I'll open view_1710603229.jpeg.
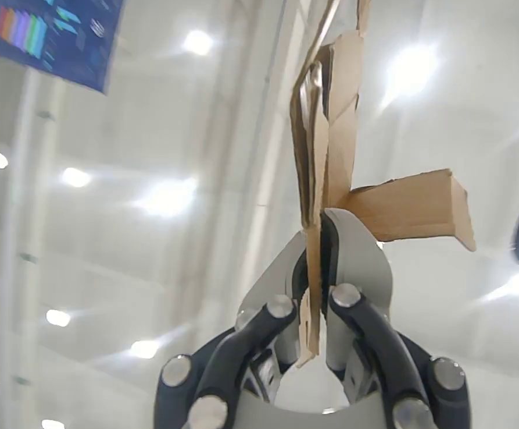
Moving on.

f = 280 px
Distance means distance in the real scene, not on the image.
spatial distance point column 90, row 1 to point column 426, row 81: 12 ft
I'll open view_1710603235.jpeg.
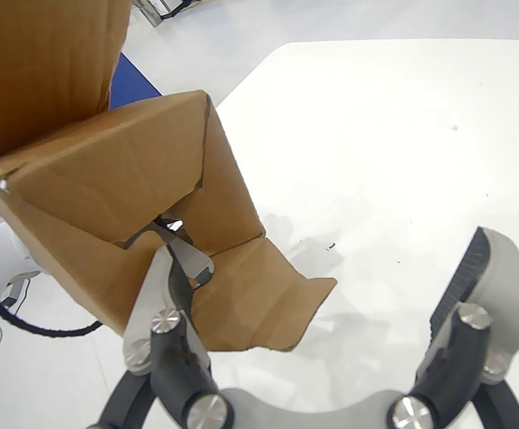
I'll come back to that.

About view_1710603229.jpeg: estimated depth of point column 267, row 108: 12 ft
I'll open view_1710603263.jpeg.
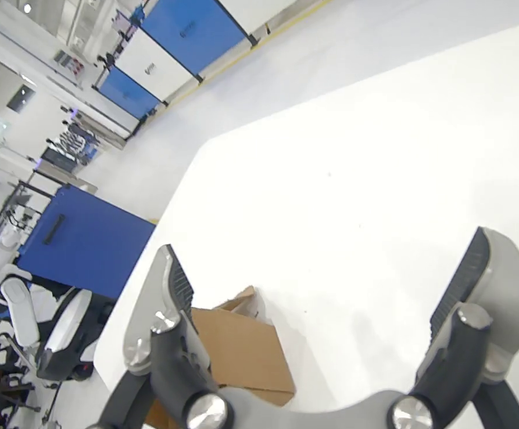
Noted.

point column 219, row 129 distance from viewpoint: 10 ft
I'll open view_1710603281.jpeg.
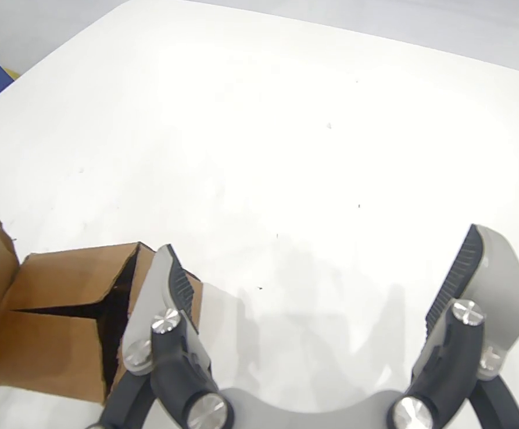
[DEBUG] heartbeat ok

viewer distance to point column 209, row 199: 1 ft
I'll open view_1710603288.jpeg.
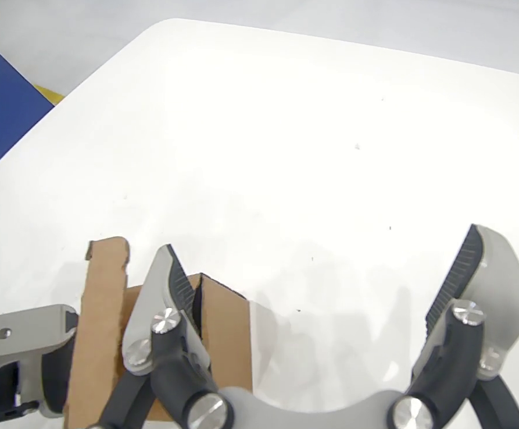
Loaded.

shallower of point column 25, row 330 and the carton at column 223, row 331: point column 25, row 330
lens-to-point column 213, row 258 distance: 1 ft
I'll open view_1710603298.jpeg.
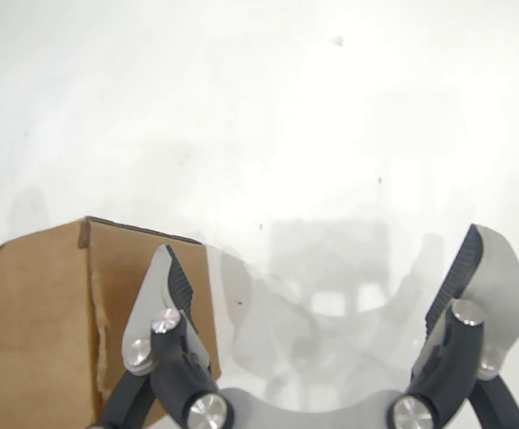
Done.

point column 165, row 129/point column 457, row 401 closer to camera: point column 457, row 401
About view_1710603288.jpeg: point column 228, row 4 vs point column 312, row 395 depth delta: 7 ft
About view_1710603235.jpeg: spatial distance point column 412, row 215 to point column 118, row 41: 1 ft
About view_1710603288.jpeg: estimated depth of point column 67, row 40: 9 ft
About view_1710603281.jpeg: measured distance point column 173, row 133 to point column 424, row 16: 6 ft
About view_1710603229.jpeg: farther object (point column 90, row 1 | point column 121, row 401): point column 121, row 401
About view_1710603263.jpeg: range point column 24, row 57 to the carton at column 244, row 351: 22 ft
